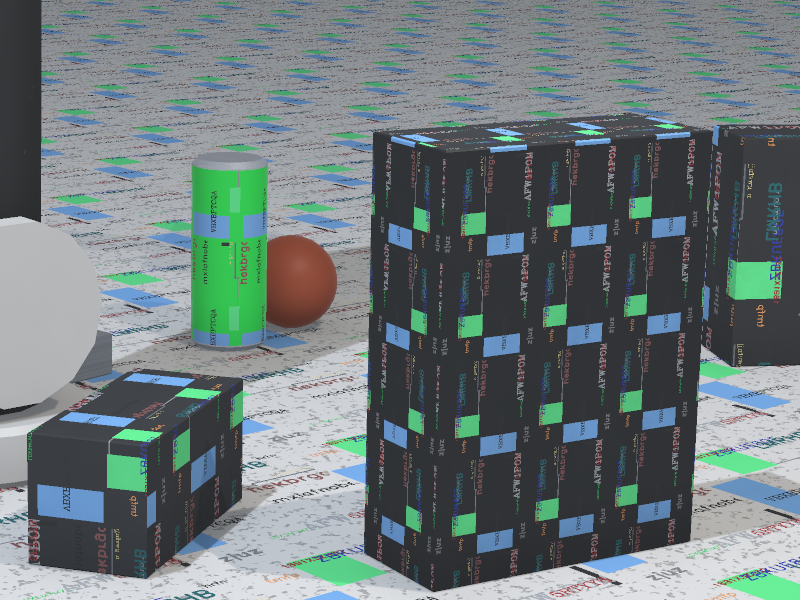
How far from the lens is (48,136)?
2520mm

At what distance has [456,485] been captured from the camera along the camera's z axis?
3.745ft

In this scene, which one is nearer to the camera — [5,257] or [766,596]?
[766,596]

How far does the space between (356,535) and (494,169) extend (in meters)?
0.232

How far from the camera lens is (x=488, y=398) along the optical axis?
3.744 ft

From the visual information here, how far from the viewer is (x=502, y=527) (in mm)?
1162

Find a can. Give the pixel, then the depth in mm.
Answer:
(228, 250), 1591 mm

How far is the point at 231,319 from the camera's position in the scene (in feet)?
5.257

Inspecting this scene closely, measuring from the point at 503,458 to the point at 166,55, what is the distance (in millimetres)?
2173

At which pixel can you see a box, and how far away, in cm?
[134, 472], 114.5 cm

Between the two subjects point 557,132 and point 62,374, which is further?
point 62,374

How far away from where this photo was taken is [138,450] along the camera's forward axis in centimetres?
114.2

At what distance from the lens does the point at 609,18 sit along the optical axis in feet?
12.788

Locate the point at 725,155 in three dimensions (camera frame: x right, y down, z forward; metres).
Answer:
(0.227, -0.101, 1.604)

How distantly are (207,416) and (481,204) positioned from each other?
0.679 feet

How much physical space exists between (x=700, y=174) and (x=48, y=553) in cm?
38.6

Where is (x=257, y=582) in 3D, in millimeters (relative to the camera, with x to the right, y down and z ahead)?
(-72, 142, 1156)

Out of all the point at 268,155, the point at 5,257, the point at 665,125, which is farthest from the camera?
the point at 268,155

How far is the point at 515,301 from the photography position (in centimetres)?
113.8
